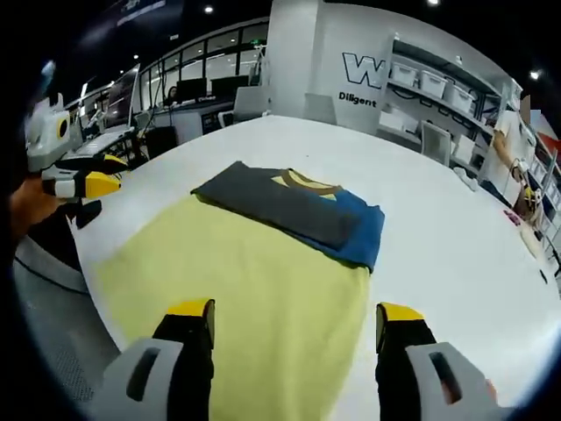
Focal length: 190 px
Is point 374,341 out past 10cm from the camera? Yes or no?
yes
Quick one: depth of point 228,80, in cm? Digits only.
240.1
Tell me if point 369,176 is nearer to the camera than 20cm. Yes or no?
no
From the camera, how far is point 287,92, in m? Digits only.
2.029
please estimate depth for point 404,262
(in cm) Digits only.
24.0
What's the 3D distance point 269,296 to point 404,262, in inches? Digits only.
8.0
